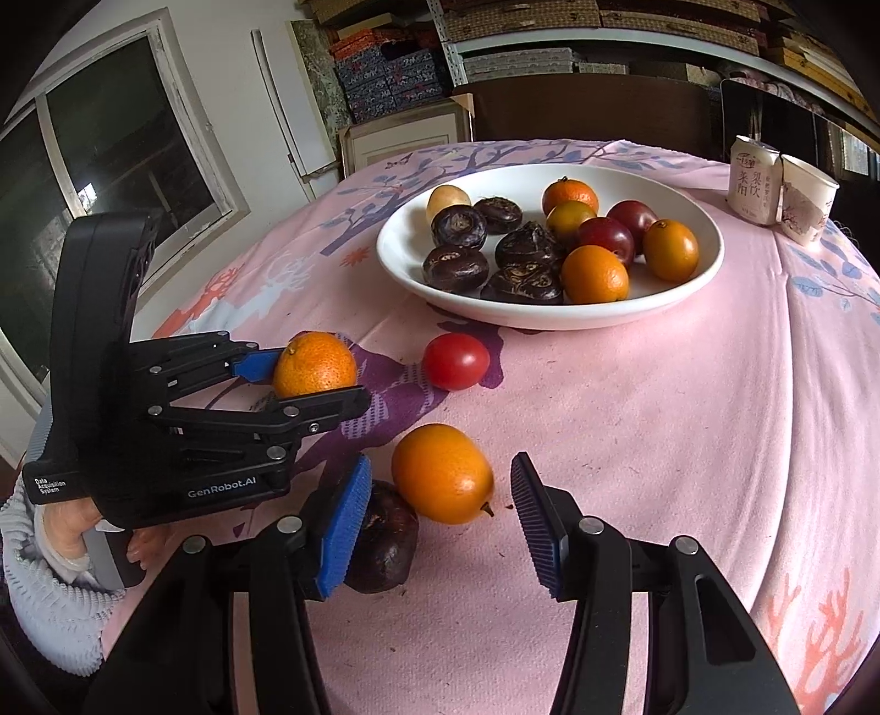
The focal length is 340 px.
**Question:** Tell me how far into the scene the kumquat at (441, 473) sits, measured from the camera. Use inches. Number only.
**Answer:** 4.3

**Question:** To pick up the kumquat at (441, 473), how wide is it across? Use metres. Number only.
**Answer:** 0.032

